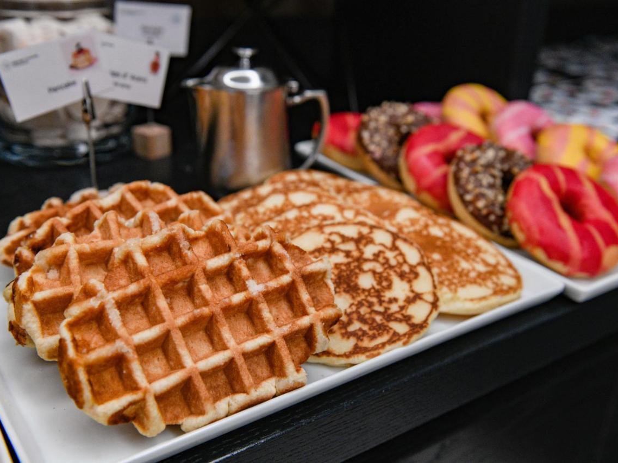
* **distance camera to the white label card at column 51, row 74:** 615 millimeters
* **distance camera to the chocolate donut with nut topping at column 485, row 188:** 664 millimeters
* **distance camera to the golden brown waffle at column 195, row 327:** 487 millimeters
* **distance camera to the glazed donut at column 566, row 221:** 625 millimeters
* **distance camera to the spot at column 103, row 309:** 463 millimeters
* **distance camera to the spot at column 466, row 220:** 666 millimeters
